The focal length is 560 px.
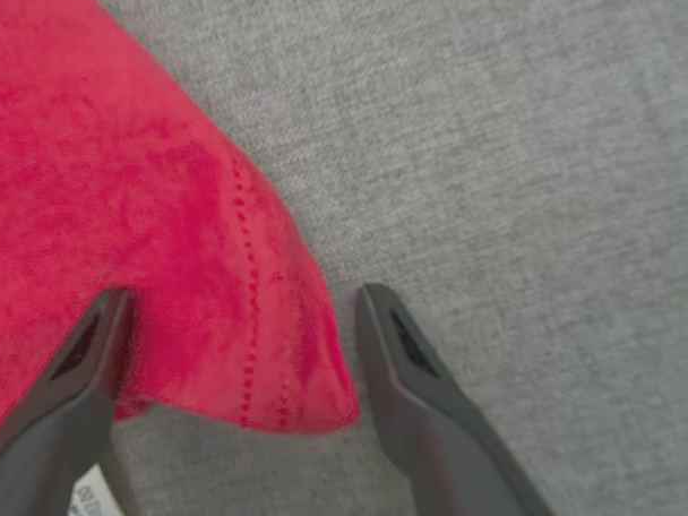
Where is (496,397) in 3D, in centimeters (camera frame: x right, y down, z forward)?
(2.3, 2.2, 9.4)

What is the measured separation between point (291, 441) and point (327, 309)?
23 millimetres

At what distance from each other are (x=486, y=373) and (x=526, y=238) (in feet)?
0.075

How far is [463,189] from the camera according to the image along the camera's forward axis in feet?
0.321

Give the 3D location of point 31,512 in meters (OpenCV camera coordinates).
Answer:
(-0.036, 0.030, 0.059)

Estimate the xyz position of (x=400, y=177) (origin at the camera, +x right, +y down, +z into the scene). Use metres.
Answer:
(0.009, -0.014, 0.098)

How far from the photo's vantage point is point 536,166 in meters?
0.098

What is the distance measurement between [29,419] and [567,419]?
0.079m

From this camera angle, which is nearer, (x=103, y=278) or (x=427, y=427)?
(x=427, y=427)

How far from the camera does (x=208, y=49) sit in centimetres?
10.2

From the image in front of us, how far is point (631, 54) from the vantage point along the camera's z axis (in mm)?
100

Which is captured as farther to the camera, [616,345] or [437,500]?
[616,345]

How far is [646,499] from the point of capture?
9.3cm

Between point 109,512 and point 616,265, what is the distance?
0.305 feet

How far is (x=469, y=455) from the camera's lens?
0.073m

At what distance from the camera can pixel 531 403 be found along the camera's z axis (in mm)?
94

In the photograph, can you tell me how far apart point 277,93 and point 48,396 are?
0.210ft

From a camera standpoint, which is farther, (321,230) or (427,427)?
(321,230)

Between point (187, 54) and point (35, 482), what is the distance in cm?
7.8

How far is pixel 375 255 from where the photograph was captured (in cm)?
9.7

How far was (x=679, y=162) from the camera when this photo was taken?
0.098 metres
